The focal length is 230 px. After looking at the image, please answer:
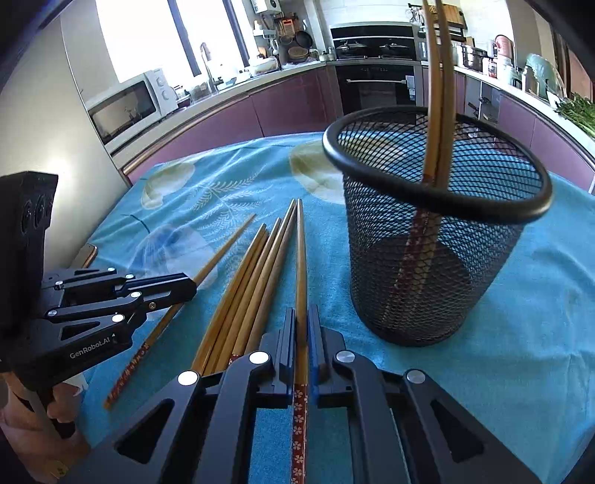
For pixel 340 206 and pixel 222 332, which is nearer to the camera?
pixel 222 332

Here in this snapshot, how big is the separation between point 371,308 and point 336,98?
242.5 centimetres

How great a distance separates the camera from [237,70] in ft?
4.443

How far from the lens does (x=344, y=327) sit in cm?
12.7

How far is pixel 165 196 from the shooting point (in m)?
0.303

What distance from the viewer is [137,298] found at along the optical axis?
113 millimetres

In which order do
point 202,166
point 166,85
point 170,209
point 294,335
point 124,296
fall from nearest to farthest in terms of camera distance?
1. point 294,335
2. point 124,296
3. point 170,209
4. point 202,166
5. point 166,85

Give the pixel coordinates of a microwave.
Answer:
(126,106)

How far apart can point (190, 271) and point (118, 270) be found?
131 millimetres

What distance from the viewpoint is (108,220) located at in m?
0.328

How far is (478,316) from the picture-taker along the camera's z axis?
105 millimetres

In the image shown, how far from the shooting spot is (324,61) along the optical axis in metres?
1.592

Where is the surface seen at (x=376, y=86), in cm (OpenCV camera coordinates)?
(73.6, -163.0, 163.5)

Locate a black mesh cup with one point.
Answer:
[428,279]

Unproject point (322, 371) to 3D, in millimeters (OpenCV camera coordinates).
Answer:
(8, 41, 75)

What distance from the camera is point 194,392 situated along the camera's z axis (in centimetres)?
5.9

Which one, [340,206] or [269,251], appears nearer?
[269,251]

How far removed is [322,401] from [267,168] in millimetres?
254

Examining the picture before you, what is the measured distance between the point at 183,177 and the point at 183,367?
0.305 metres
